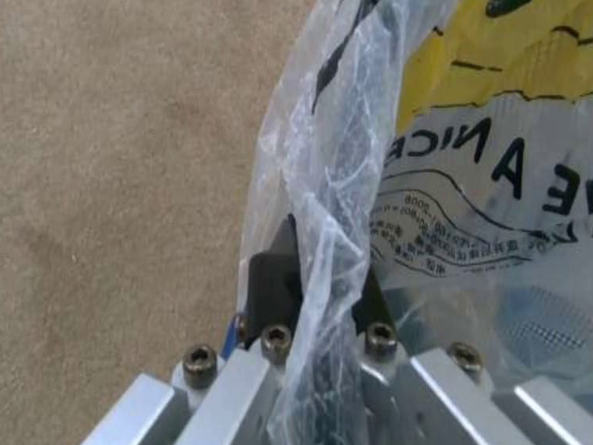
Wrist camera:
In this image, the depth of the point at (204,242) is roughly 45.0 centimetres.
In this image, the depth of the point at (185,99) is roughly 51.4 centimetres.
In this image, the depth of the point at (44,142) is roughly 44.3 centimetres.
